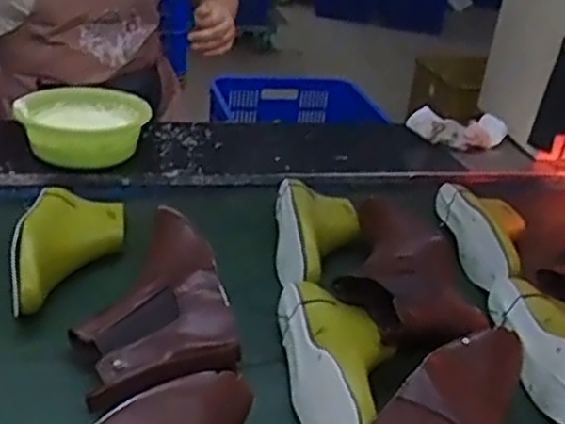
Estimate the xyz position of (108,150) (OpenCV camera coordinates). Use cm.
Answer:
(-26.1, -9.3, 110.8)

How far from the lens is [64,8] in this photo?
1.178m

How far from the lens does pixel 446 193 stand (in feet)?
3.642

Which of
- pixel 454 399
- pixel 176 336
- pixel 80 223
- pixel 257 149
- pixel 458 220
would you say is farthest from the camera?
pixel 257 149

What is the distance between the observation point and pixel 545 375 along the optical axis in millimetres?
770

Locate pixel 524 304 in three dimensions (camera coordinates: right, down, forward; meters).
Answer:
(0.289, 0.111, 0.860)

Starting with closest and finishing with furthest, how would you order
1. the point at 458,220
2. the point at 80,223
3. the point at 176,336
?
the point at 176,336, the point at 80,223, the point at 458,220

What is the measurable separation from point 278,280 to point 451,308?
8.68 inches

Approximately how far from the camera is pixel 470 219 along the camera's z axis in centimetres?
103.0

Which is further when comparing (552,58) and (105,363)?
(552,58)

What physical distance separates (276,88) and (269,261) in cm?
117.9

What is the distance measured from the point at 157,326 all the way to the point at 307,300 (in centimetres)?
16.3

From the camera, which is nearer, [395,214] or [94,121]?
[395,214]

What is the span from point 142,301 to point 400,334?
0.278 metres

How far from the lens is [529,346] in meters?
0.803

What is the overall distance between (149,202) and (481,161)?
60.6 cm

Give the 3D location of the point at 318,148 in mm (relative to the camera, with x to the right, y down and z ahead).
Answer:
(63, -110, 1255)

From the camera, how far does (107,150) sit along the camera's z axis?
43.59 inches

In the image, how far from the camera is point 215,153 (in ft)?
4.135

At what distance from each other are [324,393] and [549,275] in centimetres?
38.4

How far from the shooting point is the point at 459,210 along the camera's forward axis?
3.498 feet

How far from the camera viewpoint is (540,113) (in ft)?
4.269

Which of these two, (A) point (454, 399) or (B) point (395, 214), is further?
(B) point (395, 214)
